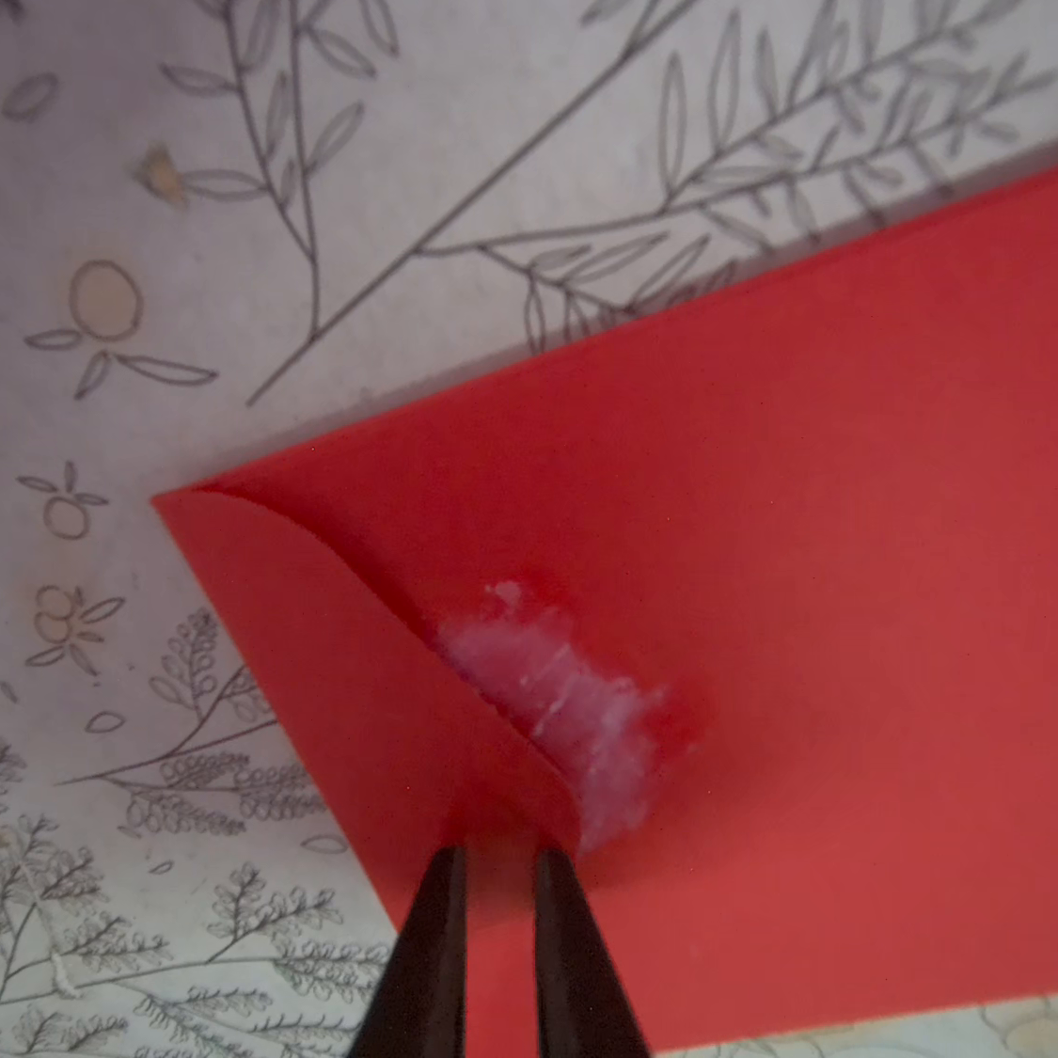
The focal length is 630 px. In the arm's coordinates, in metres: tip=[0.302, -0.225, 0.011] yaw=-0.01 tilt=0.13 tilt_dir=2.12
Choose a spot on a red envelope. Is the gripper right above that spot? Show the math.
Red envelope: at (830, 491)
Where the gripper would land: (517, 872)
Gap right in the image ≈ 0.035 m
Gap up in the image ≈ 0.058 m
Image right, in the arm's axes = (cos(yaw), sin(yaw)) = (cos(-0.01), sin(-0.01)) = (1.000, -0.010)
Image up, in the arm's axes = (-sin(yaw), cos(yaw)) = (0.010, 1.000)
Move = gap right × image right + gap up × image up = 0.035 × (1.000, -0.010) + 0.058 × (0.010, 1.000) = (0.036, 0.058) m
New position = tip + move = (0.302, -0.225) + (0.036, 0.058) = (0.338, -0.167) m
Distance to move = √(0.036² + 0.058²) = 0.068 m
Lined up (within 0.02 m)? 0.068 ≥ 0.02, so no
